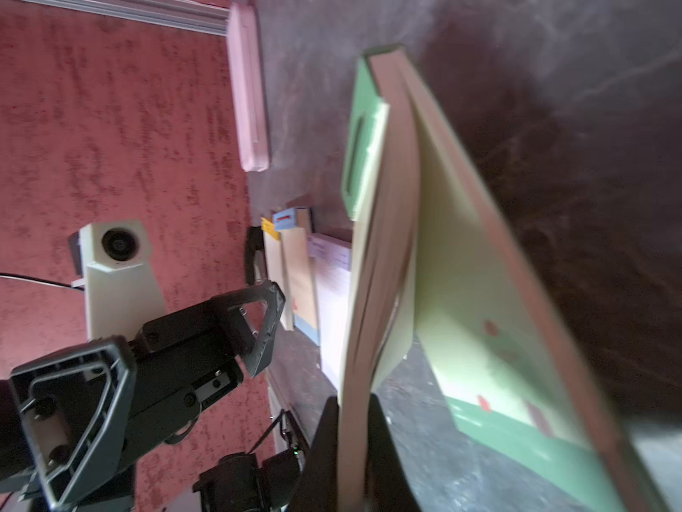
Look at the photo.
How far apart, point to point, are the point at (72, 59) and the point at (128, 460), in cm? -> about 69.0 centimeters
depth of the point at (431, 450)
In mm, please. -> about 181 millimeters
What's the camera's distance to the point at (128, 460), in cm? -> about 15.7 centimeters
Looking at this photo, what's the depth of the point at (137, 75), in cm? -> about 57.5 centimeters
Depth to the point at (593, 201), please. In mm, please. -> about 89 millimeters
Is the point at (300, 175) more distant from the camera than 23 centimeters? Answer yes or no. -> yes
